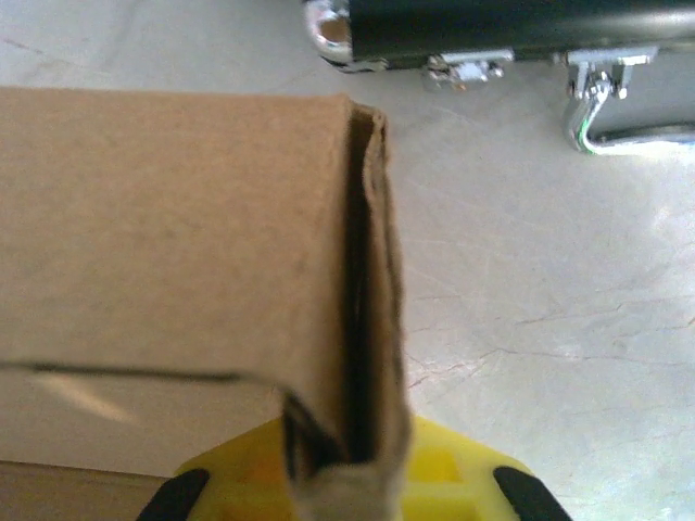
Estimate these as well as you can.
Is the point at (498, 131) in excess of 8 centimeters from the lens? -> Yes
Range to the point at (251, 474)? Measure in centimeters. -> 6.8 centimeters
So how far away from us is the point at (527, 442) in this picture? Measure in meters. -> 0.234 meters
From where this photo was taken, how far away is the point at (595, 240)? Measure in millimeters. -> 197 millimeters
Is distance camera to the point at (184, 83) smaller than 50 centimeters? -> Yes
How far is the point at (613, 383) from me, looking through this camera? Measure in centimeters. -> 21.9 centimeters
